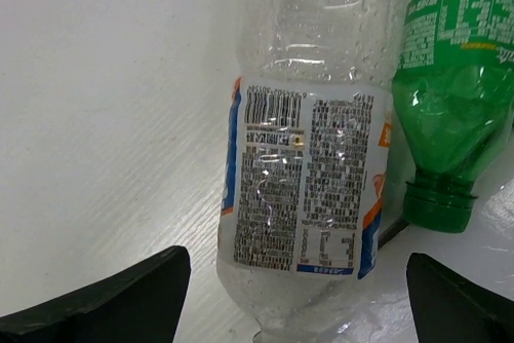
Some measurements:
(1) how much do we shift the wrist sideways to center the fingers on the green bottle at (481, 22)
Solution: 6.7 centimetres right
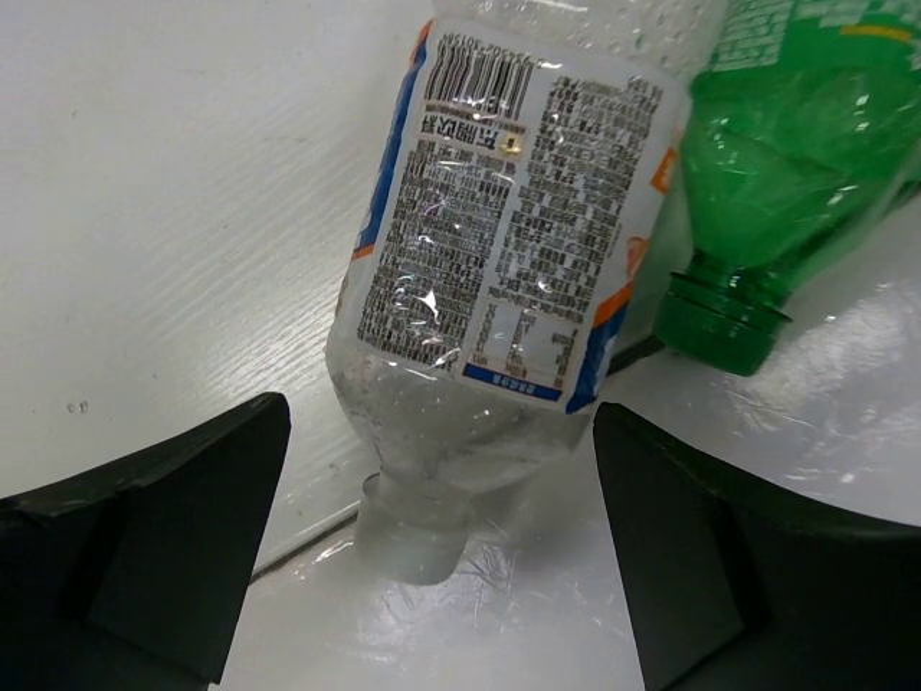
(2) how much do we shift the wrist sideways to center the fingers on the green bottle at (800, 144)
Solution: 8.0 centimetres right
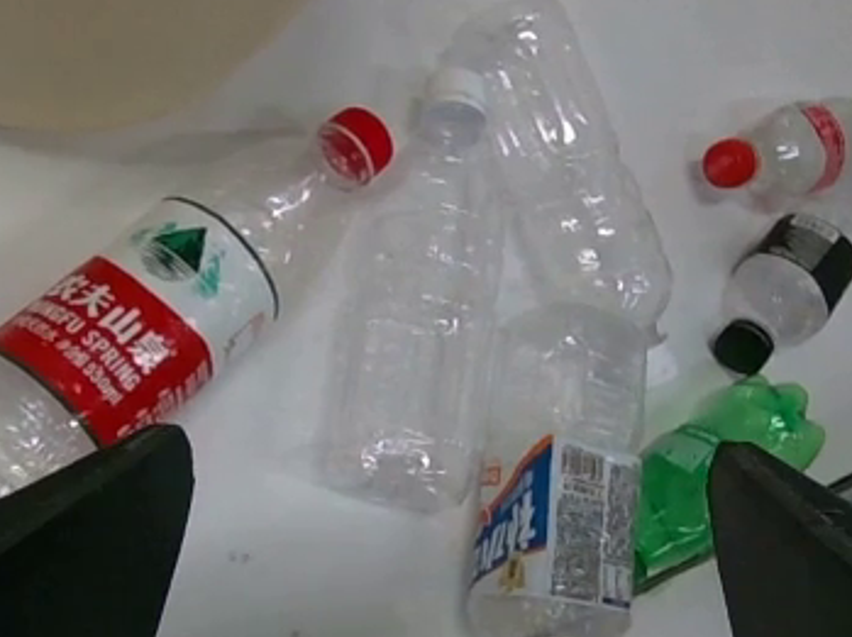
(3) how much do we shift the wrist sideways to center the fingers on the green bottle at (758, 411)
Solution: 15.5 centimetres right
